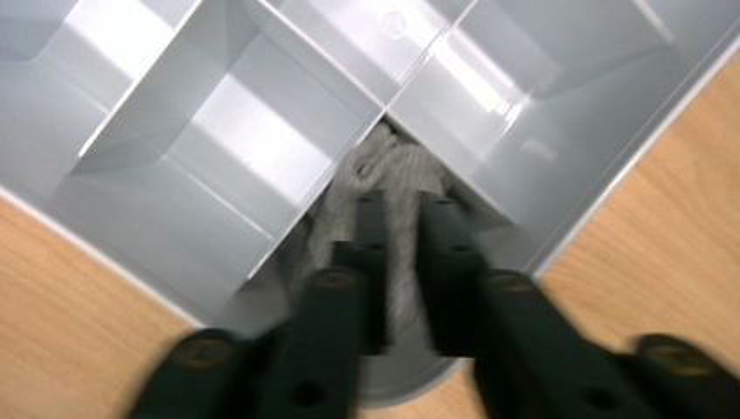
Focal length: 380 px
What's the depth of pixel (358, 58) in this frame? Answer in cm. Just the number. 16.7
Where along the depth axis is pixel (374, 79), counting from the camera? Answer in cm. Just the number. 16.9
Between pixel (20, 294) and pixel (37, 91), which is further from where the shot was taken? pixel (20, 294)
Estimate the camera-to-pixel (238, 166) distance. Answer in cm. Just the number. 16.8
